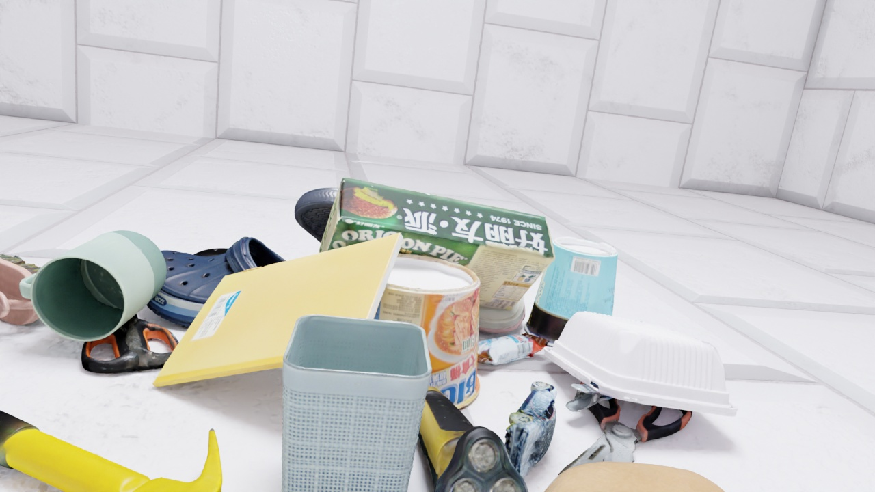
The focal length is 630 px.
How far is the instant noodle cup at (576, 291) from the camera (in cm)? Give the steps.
Endpoints: (557, 238), (557, 339)
Real span ≈ 12.5 cm
Span in the image = 339 - 238 = 101 px
Distance = focal length * real span / span in the image = 630 * 12.5 / 101 = 78.0 cm
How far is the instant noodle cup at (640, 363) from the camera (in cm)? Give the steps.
Endpoints: (544, 351), (728, 392)
Real span ≈ 18.6 cm
Span in the image = sqrt((728 - 544)^2 + (392 - 351)^2) = 189 px
Distance = focal length * real span / span in the image = 630 * 18.6 / 189 = 62.0 cm
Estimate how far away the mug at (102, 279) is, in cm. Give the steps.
Endpoints: (43, 323), (156, 246)
Real span ≈ 13.1 cm
Span in the image = sqrt((156 - 43)^2 + (323 - 246)^2) = 137 px
Distance = focal length * real span / span in the image = 630 * 13.1 / 137 = 60.2 cm
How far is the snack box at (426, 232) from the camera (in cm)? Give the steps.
Endpoints: (326, 223), (547, 266)
Real span ≈ 24.9 cm
Span in the image = sqrt((547 - 326)^2 + (266 - 223)^2) = 225 px
Distance = focal length * real span / span in the image = 630 * 24.9 / 225 = 69.7 cm
